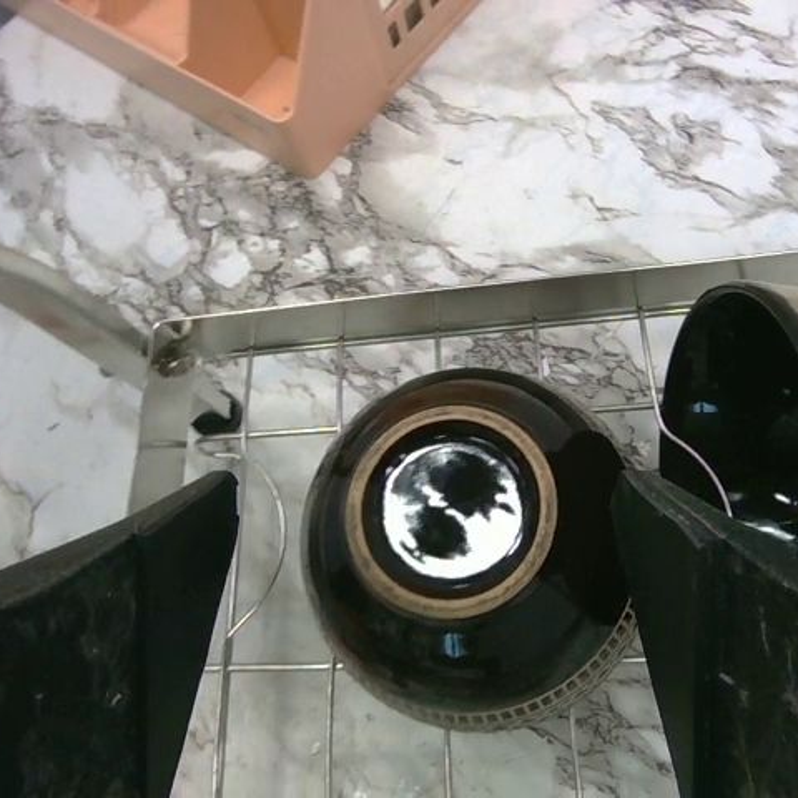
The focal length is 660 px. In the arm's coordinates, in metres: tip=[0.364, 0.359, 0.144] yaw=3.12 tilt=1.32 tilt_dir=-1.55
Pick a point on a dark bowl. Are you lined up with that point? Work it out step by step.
Dark bowl: pixel (464, 581)
Where the gripper would land if it went straight down: (437, 500)
Error right in the image ≈ 0.005 m
Error up in the image ≈ -0.020 m
Image right, in the arm's axes = (cos(yaw), sin(yaw)) = (cos(3.12), sin(3.12)) = (-1.000, 0.022)
Image up, in the arm's axes = (-sin(yaw), cos(yaw)) = (-0.022, -1.000)
Move = error right × image right + error up × image up = 0.005 × (-1.000, 0.022) + (-0.020) × (-0.022, -1.000) = (-0.005, 0.020) m
Goal = tip + move = (0.364, 0.359) + (-0.005, 0.020) = (0.359, 0.379) m
Distance to move = √((-0.005)² + 0.020²) = 0.021 m
Lined up (within 0.02 m)? 0.021 ≥ 0.02, so no
